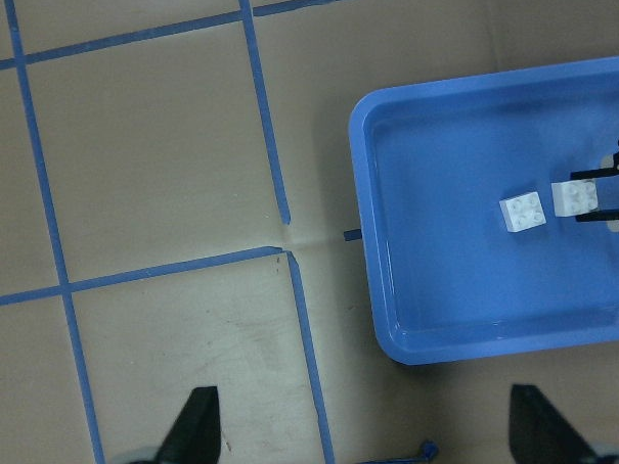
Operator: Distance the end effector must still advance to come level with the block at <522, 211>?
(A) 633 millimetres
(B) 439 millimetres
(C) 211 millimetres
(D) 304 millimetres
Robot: (D)
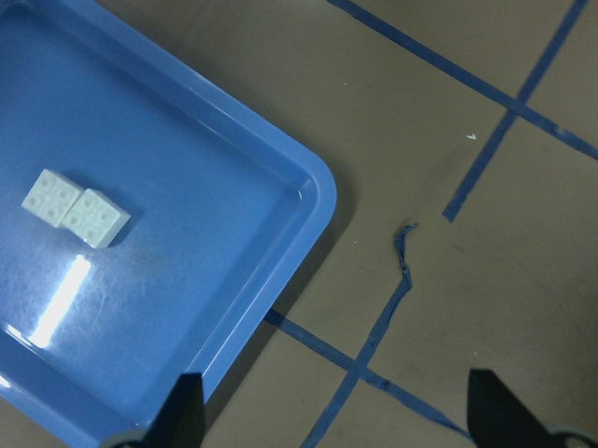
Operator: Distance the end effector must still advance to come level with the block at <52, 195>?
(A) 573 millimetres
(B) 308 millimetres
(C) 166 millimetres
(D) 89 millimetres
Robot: (C)
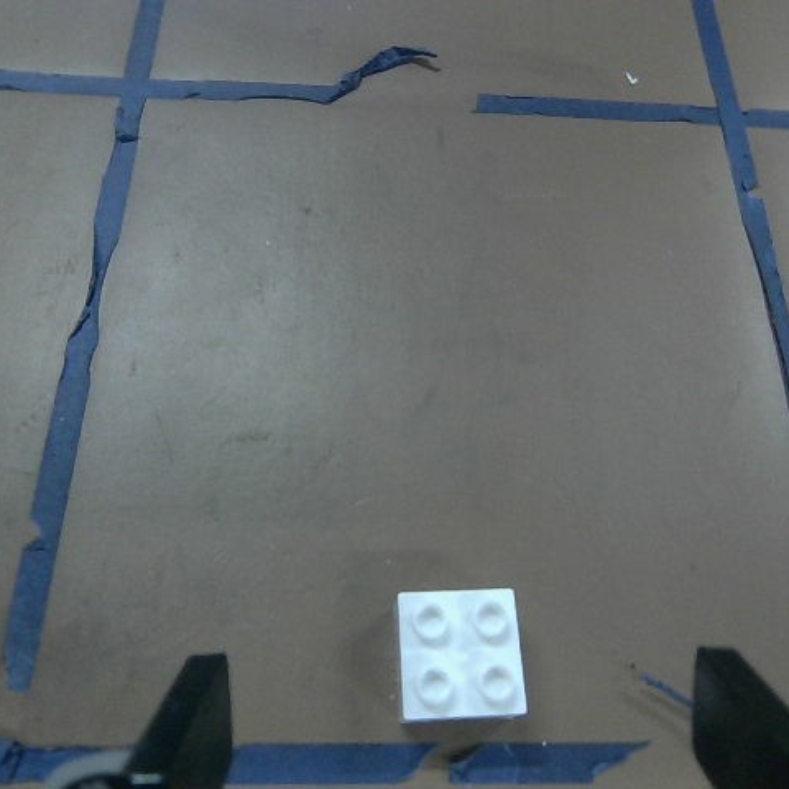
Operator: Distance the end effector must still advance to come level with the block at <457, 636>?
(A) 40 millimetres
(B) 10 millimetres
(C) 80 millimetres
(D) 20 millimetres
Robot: (A)
